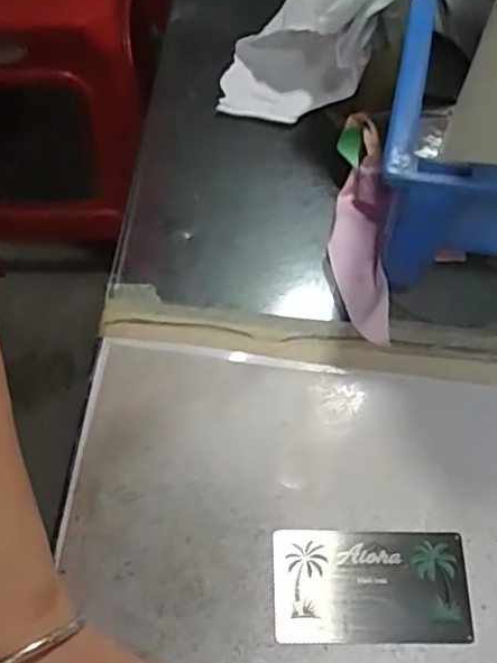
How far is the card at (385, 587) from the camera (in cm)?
29.7
